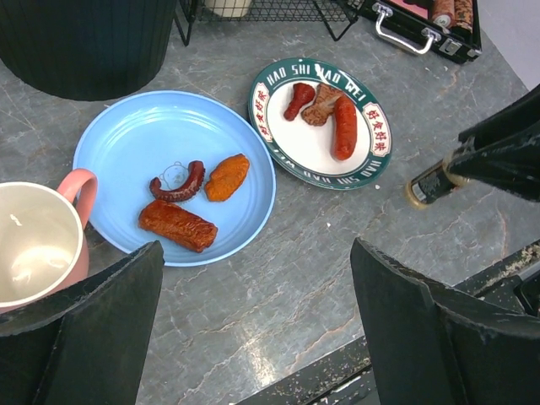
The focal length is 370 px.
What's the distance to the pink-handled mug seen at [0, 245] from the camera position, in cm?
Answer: About 26.4cm
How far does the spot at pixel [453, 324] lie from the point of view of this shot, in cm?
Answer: About 7.2cm
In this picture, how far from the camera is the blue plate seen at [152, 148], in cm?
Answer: About 38.8cm
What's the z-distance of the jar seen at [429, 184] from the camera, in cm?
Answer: About 40.4cm
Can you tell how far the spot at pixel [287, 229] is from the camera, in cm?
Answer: About 40.9cm
